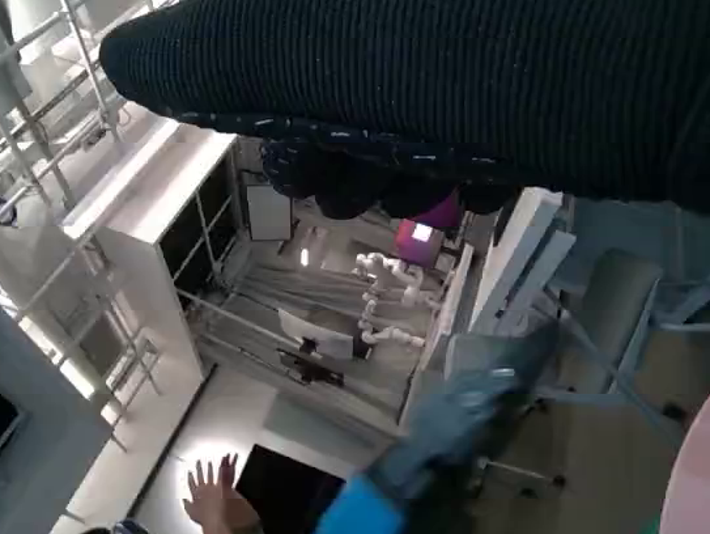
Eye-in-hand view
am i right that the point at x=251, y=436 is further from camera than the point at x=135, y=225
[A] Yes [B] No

A

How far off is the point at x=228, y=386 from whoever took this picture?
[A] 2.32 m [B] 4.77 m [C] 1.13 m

B

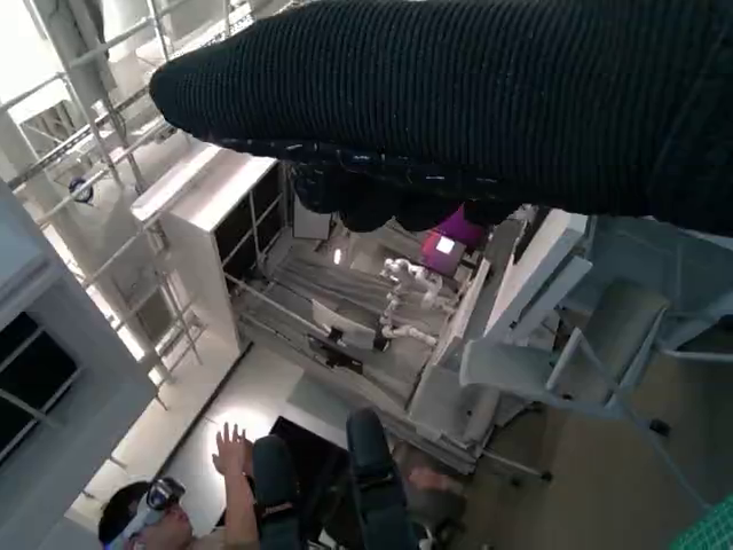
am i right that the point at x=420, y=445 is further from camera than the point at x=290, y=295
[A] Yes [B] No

B

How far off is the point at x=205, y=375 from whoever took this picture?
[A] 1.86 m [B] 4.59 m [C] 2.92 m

B

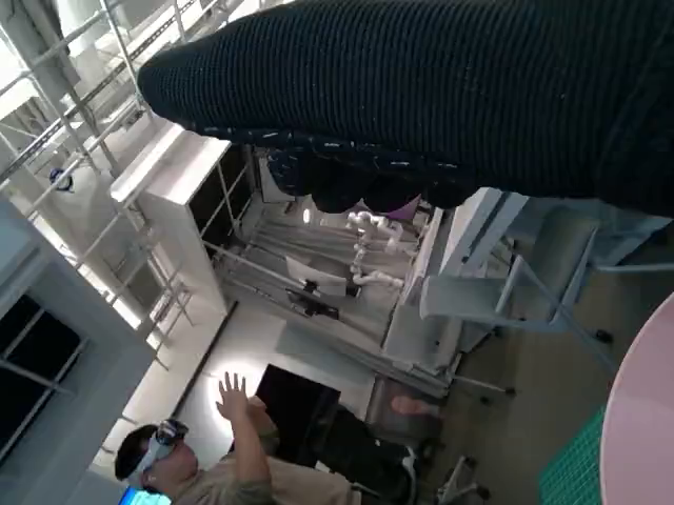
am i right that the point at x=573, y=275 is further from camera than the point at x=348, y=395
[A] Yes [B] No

B

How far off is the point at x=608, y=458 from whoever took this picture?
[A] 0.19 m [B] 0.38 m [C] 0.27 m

C

